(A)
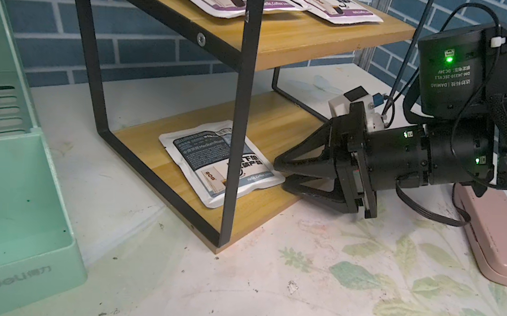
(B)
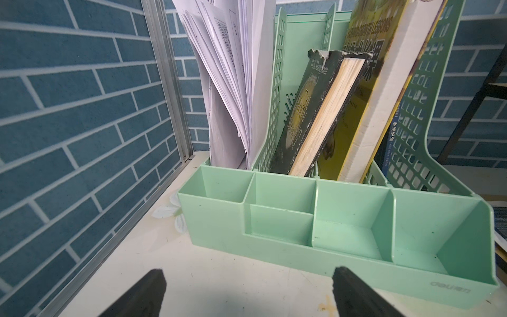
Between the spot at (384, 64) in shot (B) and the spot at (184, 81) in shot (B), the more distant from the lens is the spot at (184, 81) in shot (B).
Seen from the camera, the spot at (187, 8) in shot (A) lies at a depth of 9 inches.
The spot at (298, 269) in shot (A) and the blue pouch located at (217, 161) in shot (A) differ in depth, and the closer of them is the spot at (298, 269) in shot (A).
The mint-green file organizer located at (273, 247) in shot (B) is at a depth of 9 inches.
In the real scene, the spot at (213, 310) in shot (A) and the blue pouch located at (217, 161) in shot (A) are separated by 6 inches, point to point.
